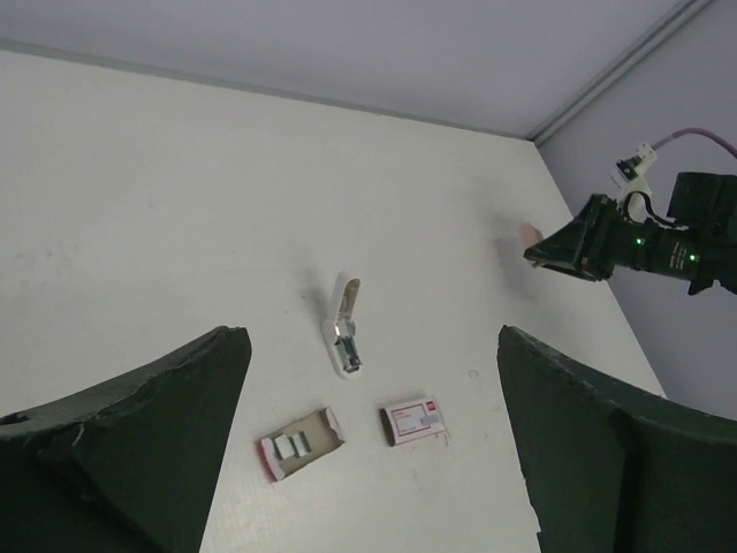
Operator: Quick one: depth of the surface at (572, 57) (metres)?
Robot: 0.761 metres
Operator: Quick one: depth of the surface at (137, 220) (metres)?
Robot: 0.427 metres
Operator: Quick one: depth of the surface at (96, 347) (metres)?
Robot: 0.362 metres
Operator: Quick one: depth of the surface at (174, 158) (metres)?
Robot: 0.478 metres
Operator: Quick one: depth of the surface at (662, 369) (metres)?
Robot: 0.779 metres
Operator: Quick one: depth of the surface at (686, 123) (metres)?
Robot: 0.748 metres
